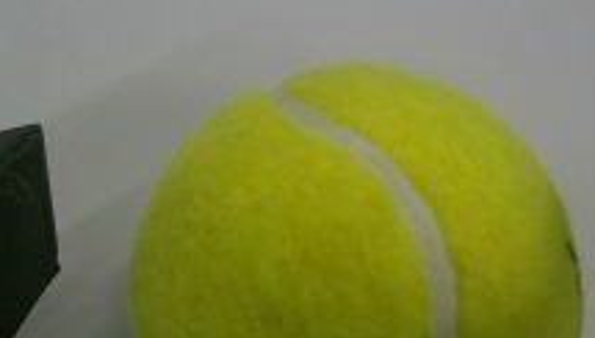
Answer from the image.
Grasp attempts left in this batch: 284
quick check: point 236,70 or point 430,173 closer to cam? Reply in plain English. Point 430,173, by the look of it.
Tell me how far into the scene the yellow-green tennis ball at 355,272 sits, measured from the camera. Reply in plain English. Estimated at 0.067 m.
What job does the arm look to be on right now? It looks like it may be approaching a tennis ball to pick it up, though one frame can't confirm that.
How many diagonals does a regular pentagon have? A regular pentagon has five diagonals.
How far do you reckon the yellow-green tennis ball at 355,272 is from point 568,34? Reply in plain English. roughly 0.142 m
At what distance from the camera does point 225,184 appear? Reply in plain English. Roughly 0.075 m from the viewpoint.
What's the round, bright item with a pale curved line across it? A tennis ball
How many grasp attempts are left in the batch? 284 grasp attempts
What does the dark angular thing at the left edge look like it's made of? It's hard to be certain, but it looks like a dark, matte material such as fabric or plastic.
